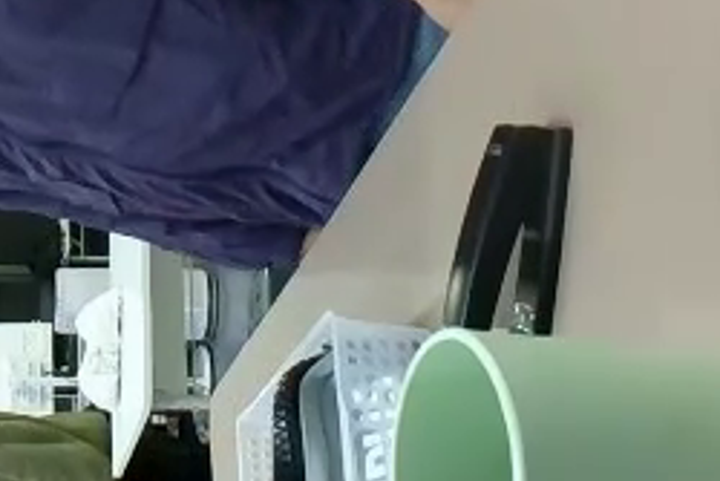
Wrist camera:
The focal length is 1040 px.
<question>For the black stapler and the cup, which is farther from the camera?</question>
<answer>the black stapler</answer>
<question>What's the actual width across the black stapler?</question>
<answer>~52 mm</answer>
